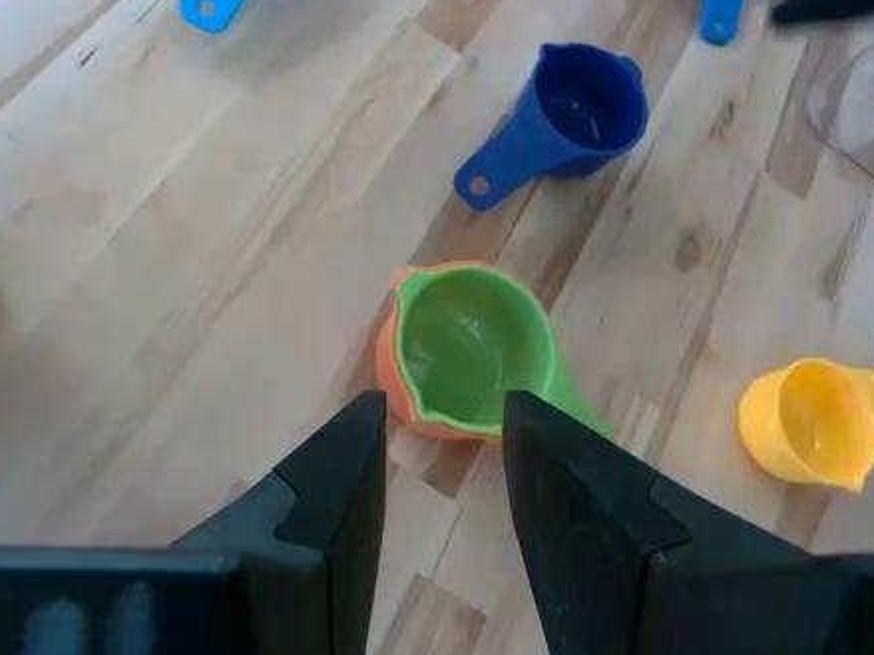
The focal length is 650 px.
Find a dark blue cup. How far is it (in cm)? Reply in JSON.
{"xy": [578, 118], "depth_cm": 42.2}
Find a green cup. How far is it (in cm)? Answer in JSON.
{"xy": [466, 345], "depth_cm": 35.2}
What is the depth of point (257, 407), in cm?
32.8
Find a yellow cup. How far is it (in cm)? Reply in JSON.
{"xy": [825, 411], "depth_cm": 39.4}
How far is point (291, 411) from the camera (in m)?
0.33
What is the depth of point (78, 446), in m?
0.30
